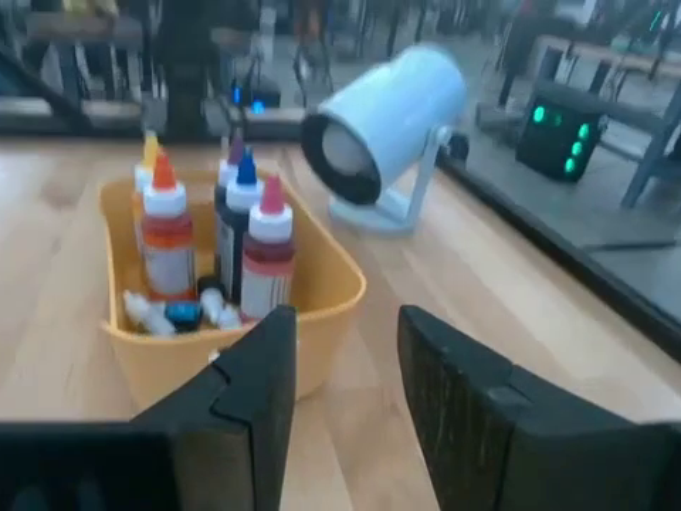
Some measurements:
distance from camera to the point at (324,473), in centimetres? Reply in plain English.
The distance from the camera to the point at (324,473) is 25.0 cm.
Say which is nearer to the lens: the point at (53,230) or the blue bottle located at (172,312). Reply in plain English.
When the point at (53,230) and the blue bottle located at (172,312) are compared by distance to the camera, the closer is the blue bottle located at (172,312).
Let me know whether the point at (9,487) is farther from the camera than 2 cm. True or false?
True
